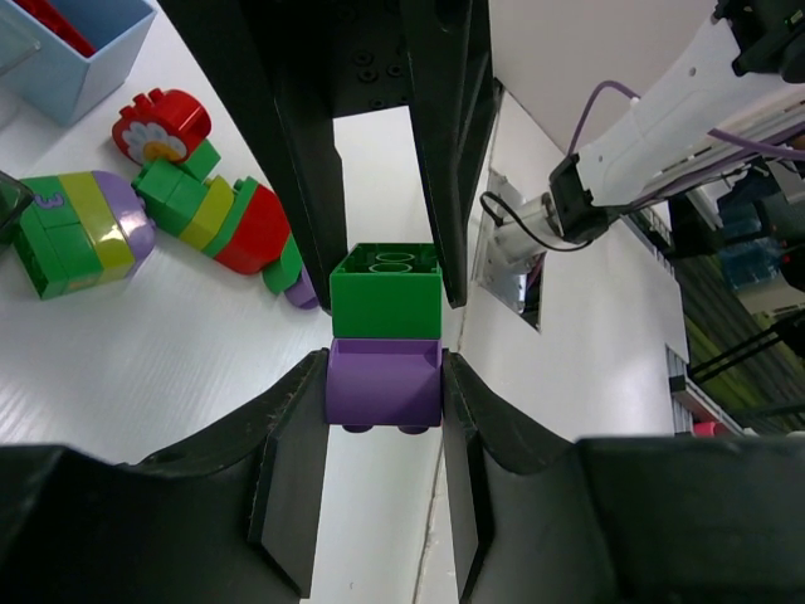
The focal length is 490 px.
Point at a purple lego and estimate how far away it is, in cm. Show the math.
Pixel: (384, 383)
Edges: (383, 424), (385, 339)
Span in the image = √((385 − 383)² + (424 − 339)²) = 85 px
True span ≈ 2.4 cm
Distance from the camera = focal length × true span ÷ span in the image = 490 × 2.4 ÷ 85 = 13.8 cm
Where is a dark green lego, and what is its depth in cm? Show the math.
Pixel: (386, 283)
Edges: (331, 291), (440, 291)
Span in the image = 440 − 331 = 109 px
True span ≈ 3.1 cm
Distance from the camera = focal length × true span ÷ span in the image = 490 × 3.1 ÷ 109 = 13.9 cm
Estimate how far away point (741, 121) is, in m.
0.672
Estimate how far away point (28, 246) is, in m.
0.273
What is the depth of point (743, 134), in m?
0.682
